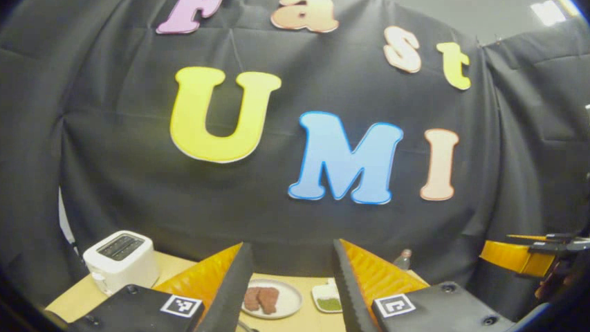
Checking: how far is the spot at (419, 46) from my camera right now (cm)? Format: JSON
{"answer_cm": 79.0}
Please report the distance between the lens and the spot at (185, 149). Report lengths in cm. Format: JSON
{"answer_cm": 66.4}
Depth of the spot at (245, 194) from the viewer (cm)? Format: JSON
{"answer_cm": 71.7}
